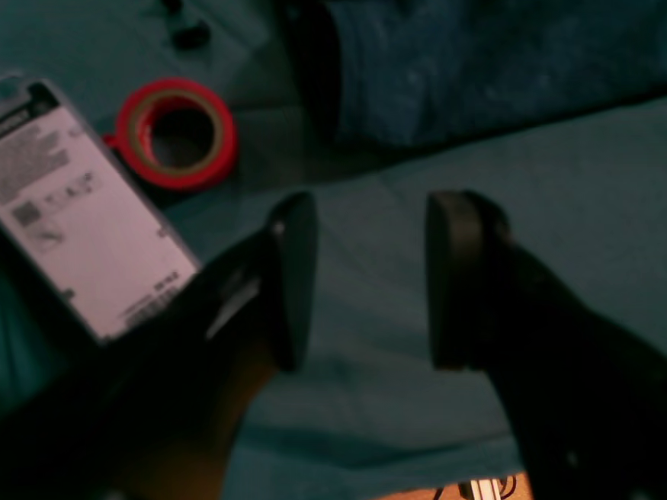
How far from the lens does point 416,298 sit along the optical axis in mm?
197

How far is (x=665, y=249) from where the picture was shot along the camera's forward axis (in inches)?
7.90

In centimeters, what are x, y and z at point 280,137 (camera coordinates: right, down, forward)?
(-2.4, -5.3, 20.1)

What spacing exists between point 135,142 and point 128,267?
0.05m

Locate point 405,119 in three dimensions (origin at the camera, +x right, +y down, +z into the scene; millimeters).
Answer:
(33, -58, 183)

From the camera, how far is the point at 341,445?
0.624 ft

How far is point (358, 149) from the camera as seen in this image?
19.8 centimetres

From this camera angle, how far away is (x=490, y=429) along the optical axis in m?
0.19

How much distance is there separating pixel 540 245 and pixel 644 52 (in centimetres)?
11.5

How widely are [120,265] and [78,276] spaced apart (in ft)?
0.05

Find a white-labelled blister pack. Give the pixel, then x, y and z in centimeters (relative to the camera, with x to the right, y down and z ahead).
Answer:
(69, 208), at (-10.3, -1.6, 17.7)

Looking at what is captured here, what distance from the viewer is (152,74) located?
0.20 meters

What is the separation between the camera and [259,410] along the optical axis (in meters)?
0.19

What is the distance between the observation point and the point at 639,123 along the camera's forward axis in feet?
0.67

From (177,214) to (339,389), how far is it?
0.356ft
